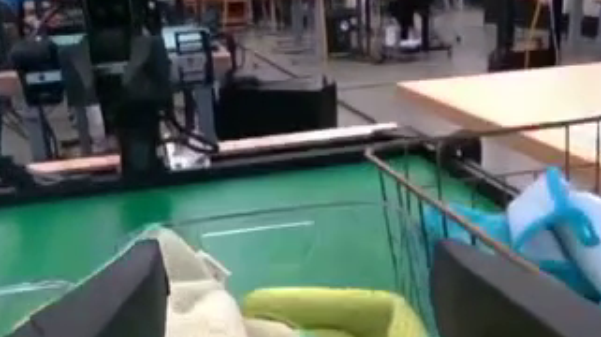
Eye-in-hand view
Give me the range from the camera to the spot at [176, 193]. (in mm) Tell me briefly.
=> Around 744 millimeters.
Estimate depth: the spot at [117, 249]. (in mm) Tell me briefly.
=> I'd say 592 millimeters.
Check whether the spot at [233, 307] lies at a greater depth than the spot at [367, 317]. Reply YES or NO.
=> NO
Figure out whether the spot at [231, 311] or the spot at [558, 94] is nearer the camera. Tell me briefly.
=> The spot at [231, 311], by the look of it.
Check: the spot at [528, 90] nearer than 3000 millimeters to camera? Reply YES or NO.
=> YES
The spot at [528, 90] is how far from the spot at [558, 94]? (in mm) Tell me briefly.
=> About 50 millimeters, straight-line.
